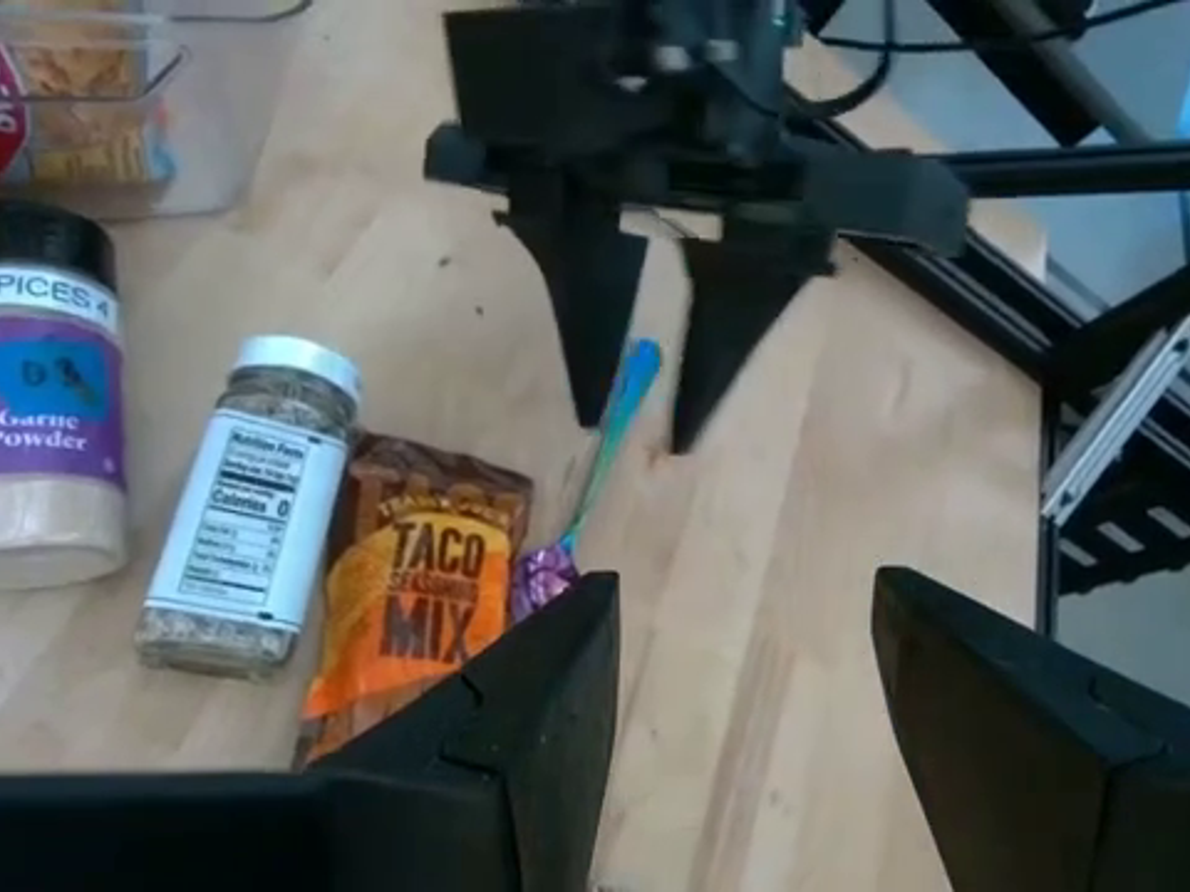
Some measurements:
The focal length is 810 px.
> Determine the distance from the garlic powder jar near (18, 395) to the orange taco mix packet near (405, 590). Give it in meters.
Best guess: 0.124 m.
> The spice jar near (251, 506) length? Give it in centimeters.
Looks like 10.9 cm.
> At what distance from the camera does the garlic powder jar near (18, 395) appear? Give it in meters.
Depth: 0.221 m.
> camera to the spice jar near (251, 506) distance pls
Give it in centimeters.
Around 24.3 cm.
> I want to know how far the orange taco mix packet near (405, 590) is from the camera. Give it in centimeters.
The camera is 27.7 cm from the orange taco mix packet near (405, 590).
